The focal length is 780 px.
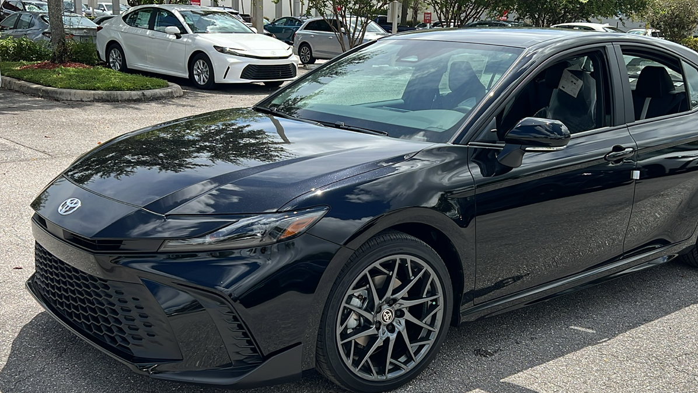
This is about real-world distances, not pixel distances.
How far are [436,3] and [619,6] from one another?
7.72m

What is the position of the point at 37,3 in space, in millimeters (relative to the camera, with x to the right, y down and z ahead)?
(-13660, -8478, 34939)

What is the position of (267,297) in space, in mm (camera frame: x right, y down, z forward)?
(-317, 394, 3035)

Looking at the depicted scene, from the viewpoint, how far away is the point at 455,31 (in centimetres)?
479

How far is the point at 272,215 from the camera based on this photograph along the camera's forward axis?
3095 mm

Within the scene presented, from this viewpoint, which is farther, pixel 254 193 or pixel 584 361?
pixel 584 361

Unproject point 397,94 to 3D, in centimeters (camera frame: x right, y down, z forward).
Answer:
(27, -57, 434)

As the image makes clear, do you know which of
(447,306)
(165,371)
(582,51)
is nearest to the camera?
(165,371)

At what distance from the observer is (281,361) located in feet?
10.3

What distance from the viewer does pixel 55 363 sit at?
367 cm

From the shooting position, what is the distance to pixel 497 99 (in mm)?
3904

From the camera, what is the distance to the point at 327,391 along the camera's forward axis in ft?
11.6

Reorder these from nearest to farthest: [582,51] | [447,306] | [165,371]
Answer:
1. [165,371]
2. [447,306]
3. [582,51]

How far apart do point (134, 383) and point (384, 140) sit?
5.31 feet

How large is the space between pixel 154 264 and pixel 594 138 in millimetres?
2491

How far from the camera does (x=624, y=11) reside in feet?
103

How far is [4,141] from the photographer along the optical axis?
915 centimetres

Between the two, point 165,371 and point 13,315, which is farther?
point 13,315

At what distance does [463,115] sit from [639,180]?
1237mm

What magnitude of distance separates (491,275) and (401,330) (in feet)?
2.02

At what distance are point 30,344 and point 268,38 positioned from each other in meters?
13.1

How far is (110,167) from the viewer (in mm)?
3657
